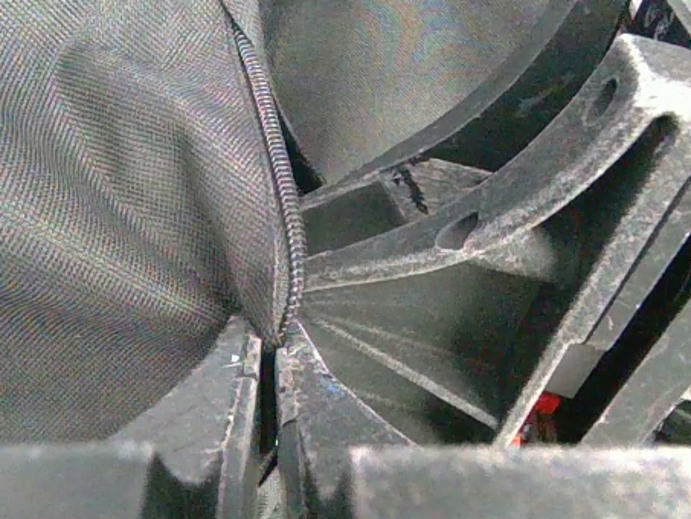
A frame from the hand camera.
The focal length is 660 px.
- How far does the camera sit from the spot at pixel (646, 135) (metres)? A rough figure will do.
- 0.10 m.
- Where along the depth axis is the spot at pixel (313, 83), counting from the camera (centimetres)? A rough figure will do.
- 24 cm.
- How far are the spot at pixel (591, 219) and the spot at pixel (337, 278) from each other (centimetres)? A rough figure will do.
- 5 cm.
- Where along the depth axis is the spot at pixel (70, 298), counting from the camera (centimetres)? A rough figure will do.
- 15 cm.
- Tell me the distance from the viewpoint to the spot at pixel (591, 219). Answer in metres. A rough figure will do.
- 0.12 m.
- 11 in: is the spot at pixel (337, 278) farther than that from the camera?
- No.
